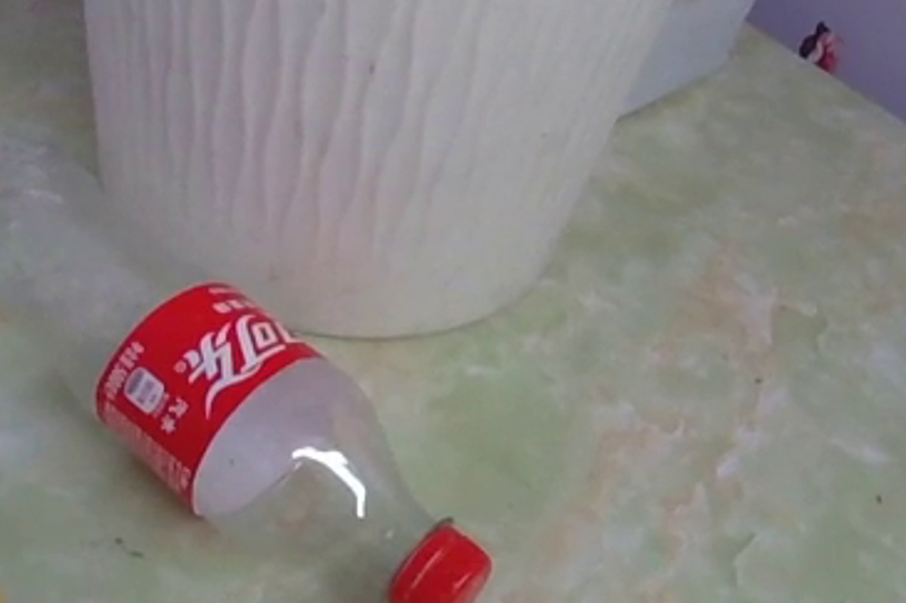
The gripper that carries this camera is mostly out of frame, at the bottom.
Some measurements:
Align with the red cap: left or right?
Answer: Left.
Give the depth of the red cap relative to the camera.
Answer: Approximately 27.5 cm.
Looking at the wrist camera feed, what's the up/down separation between the red cap and the gripper's pointing line?
Answer: Down by 13.7 cm.
